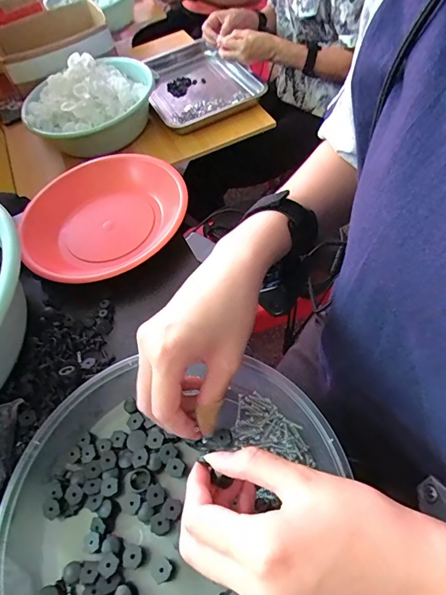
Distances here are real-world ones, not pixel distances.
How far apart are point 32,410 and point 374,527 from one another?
0.28 meters

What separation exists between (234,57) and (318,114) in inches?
11.20

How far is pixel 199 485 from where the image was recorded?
0.706ft

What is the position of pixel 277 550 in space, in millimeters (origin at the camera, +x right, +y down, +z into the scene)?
(25, 113, 172)

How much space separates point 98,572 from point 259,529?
5.72 inches

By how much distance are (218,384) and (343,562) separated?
0.12 meters

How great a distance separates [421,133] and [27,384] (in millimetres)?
353

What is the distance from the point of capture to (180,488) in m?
0.29

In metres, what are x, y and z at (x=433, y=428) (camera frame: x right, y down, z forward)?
(0.140, 0.087, 0.257)

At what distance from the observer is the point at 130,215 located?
0.46 m

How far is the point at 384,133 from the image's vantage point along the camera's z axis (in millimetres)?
218

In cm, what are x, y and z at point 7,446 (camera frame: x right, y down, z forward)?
(-17.7, 12.2, 31.6)

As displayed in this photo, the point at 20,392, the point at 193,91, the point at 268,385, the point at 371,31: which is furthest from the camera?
the point at 193,91

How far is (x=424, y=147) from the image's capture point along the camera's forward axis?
0.606 ft

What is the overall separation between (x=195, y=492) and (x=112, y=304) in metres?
0.24

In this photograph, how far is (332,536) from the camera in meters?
0.18

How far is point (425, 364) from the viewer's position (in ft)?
0.74

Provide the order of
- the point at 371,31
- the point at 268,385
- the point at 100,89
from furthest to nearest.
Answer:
1. the point at 100,89
2. the point at 268,385
3. the point at 371,31

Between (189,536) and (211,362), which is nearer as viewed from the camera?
(189,536)

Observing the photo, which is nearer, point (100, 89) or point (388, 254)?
point (388, 254)

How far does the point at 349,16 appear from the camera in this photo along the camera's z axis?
0.85 meters

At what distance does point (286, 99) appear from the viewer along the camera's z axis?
3.657 feet

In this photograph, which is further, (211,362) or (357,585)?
(211,362)
